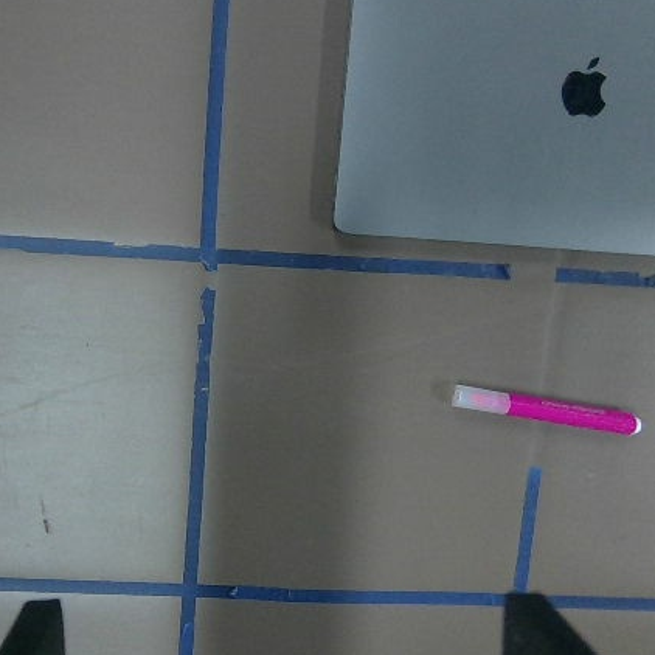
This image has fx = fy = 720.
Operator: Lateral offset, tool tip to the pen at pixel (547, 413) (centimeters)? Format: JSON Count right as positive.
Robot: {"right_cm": 20.7}
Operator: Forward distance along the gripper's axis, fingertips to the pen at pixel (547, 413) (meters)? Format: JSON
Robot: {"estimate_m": 0.335}
